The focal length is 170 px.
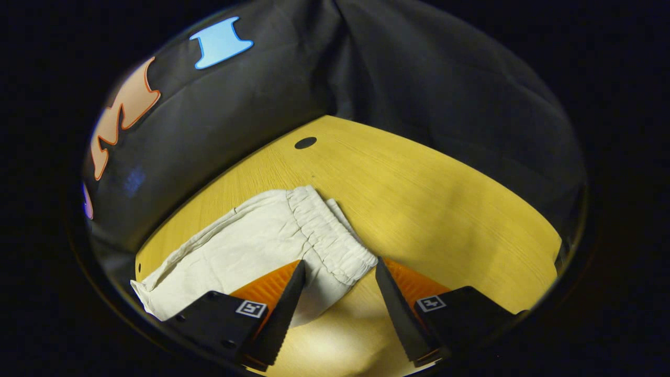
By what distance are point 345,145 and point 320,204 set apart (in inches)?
7.01

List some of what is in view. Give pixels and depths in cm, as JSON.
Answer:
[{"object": "gathered elastic waistband", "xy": [324, 235], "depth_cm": 16.6}, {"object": "trousers", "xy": [235, 246], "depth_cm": 18.5}]

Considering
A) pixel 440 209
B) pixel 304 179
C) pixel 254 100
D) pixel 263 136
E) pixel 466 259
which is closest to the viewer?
pixel 466 259

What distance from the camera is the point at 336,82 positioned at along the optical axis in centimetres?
46.6

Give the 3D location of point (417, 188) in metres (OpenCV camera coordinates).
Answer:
(0.106, -0.006, 0.200)

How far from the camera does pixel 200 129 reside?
291 millimetres

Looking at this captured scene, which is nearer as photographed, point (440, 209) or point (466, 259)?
point (466, 259)

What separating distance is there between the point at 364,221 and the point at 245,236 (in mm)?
156

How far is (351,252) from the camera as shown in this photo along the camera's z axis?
0.147 metres

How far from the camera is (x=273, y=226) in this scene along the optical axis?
0.636 ft

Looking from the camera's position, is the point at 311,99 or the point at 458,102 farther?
the point at 311,99

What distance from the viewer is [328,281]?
5.28 inches

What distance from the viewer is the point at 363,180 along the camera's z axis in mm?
235

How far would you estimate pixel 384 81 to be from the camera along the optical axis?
0.459 meters

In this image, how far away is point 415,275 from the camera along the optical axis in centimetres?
10.0

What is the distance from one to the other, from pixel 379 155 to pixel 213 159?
422 mm

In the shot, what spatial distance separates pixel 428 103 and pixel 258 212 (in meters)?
0.555

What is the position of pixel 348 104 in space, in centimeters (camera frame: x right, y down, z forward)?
(4.6, -36.8, 53.8)
